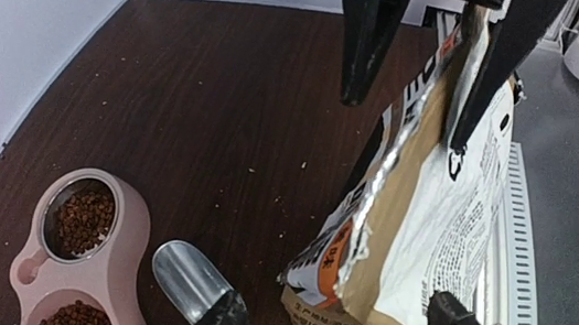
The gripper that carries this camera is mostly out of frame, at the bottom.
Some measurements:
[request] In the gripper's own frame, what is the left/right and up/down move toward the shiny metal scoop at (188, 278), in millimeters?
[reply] 148 left and 192 down
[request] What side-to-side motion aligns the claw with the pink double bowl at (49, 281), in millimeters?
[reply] 316 left
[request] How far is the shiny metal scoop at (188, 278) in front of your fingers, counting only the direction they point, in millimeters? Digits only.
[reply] 169
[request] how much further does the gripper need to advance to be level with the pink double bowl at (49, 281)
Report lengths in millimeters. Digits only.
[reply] 133
